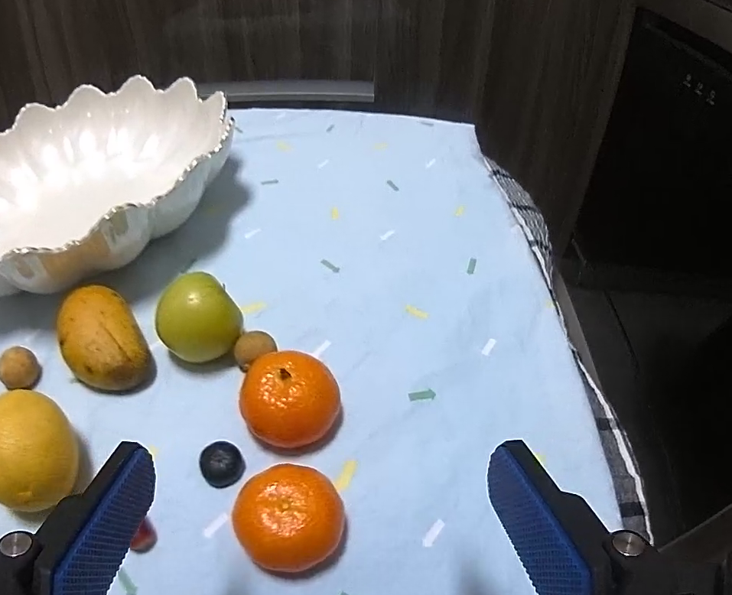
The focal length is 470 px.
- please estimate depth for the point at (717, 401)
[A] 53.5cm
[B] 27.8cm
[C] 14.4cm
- [A]
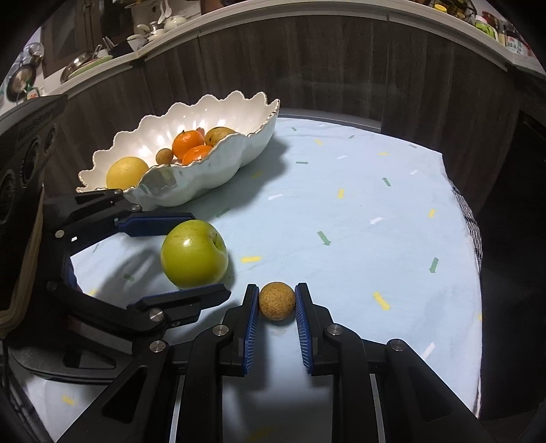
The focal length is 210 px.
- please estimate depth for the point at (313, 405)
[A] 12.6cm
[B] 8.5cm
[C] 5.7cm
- [B]
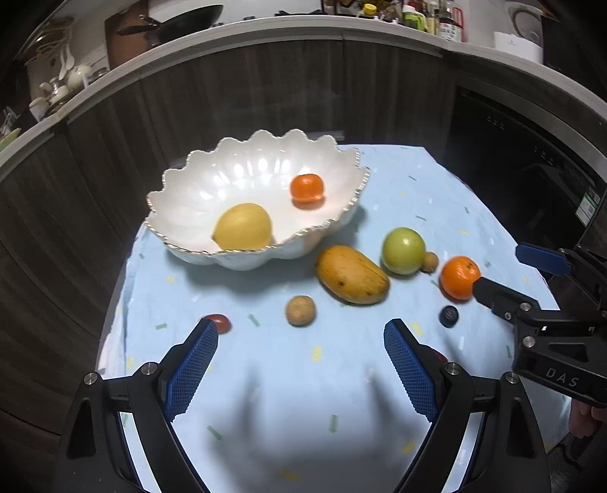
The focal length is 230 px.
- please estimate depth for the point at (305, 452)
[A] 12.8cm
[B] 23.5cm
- [A]
